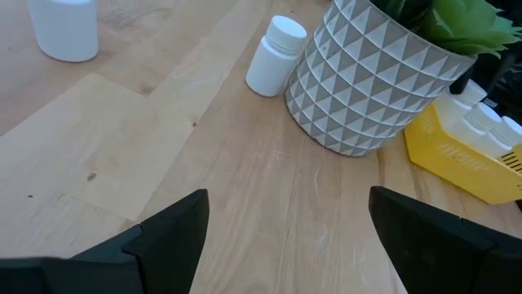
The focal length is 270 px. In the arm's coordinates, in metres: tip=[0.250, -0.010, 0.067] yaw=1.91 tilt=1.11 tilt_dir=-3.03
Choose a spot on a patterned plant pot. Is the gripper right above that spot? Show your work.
Patterned plant pot: at (372, 73)
Spot straight below the gripper: (227, 256)
Gap right in the picture: about 0.077 m
Gap up in the picture: about 0.123 m
Picture right, in the arm's axes = (cos(yaw), sin(yaw)) = (cos(1.91), sin(1.91)) = (-0.333, 0.943)
Picture up, in the arm's axes = (-sin(yaw), cos(yaw)) = (-0.943, -0.333)
Move = gap right * picture right + gap up * picture up = 0.077 * (-0.333, 0.943) + 0.123 * (-0.943, -0.333) = (-0.142, 0.032) m
Target = tip + move = (0.250, -0.010) + (-0.142, 0.032) = (0.108, 0.022) m
Length of the move = sqrt((-0.142)^2 + 0.032^2) = 0.146 m
Lined up (within 0.02 m)? 0.146 >= 0.02, so no
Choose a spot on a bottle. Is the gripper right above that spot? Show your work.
Bottle: at (276, 55)
Spot straight below the gripper: (227, 256)
Gap right in the picture: about 0.015 m
Gap up in the picture: about 0.169 m
Picture right, in the arm's axes = (cos(yaw), sin(yaw)) = (cos(1.91), sin(1.91)) = (-0.333, 0.943)
Picture up, in the arm's axes = (-sin(yaw), cos(yaw)) = (-0.943, -0.333)
Move = gap right * picture right + gap up * picture up = 0.015 * (-0.333, 0.943) + 0.169 * (-0.943, -0.333) = (-0.164, -0.042) m
Target = tip + move = (0.250, -0.010) + (-0.164, -0.042) = (0.086, -0.052) m
Length of the move = sqrt((-0.164)^2 + (-0.042)^2) = 0.169 m
Lined up (within 0.02 m)? 0.169 >= 0.02, so no
